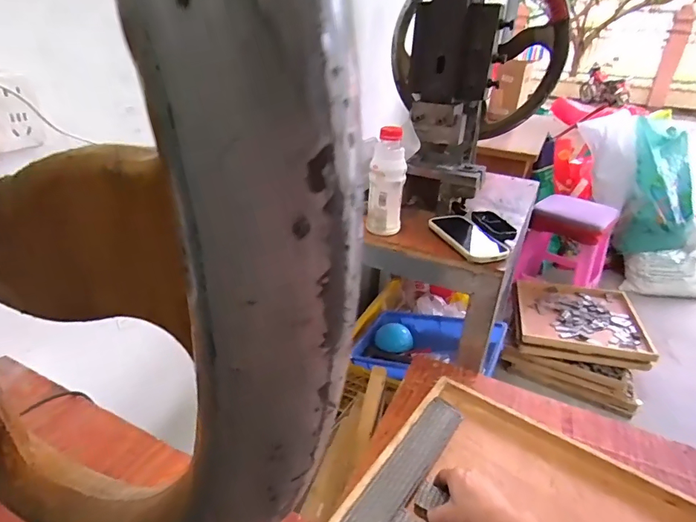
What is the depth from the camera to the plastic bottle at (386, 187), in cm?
78.1
